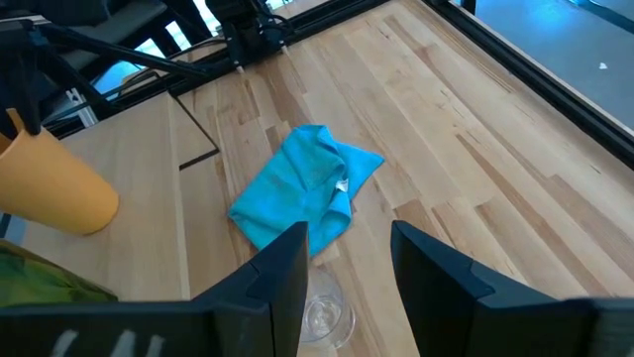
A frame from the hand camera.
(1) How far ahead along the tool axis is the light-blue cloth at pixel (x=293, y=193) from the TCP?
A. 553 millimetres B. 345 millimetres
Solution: B
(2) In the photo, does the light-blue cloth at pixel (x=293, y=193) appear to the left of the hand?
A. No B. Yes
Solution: B
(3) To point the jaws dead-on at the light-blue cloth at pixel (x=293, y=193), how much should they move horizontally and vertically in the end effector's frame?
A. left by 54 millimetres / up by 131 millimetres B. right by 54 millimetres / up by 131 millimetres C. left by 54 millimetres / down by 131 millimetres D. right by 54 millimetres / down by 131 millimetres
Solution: C
